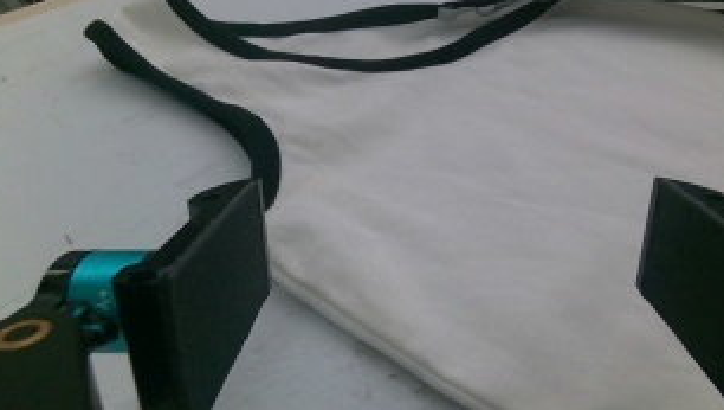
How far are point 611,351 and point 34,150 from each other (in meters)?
0.220

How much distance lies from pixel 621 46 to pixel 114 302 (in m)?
0.237

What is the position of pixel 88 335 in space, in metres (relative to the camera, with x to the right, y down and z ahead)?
(-0.038, 0.018, 0.075)

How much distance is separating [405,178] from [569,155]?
0.197ft

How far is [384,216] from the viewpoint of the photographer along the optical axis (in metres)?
0.168

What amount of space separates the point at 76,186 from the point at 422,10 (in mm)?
179

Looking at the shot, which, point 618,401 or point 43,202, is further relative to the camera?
point 43,202

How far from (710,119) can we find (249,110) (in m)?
0.184

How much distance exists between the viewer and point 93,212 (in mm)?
184

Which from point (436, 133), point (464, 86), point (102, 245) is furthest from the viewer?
point (464, 86)

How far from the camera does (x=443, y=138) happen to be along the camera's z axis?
194 mm

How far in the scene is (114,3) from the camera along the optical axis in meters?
0.315

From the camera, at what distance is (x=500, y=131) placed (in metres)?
0.193

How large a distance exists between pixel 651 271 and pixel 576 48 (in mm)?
169

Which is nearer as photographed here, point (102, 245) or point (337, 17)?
point (102, 245)

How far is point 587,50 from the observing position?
23.0cm

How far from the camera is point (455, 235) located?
0.158m

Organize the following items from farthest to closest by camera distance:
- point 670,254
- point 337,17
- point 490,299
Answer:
point 337,17
point 490,299
point 670,254

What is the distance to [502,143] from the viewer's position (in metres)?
0.188

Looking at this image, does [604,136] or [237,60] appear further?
[237,60]

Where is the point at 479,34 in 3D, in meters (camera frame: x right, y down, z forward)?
(0.057, -0.083, 0.246)

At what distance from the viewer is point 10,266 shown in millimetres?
170

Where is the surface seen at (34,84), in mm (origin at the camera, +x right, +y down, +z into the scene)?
(-152, -56, 253)
